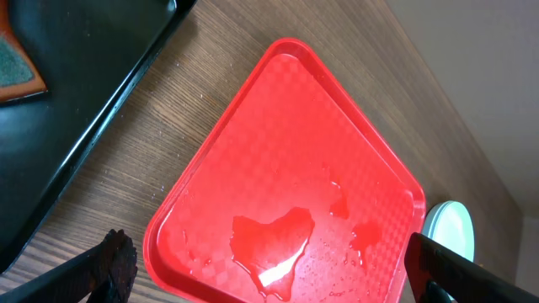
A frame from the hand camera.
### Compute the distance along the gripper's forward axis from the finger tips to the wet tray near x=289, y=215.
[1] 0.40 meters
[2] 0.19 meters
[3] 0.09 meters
2

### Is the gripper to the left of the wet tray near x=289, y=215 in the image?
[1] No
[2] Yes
2

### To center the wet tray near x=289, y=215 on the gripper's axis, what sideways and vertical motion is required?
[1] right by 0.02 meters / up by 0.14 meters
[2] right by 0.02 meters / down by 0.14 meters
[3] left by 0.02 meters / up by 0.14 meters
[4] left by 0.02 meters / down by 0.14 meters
2

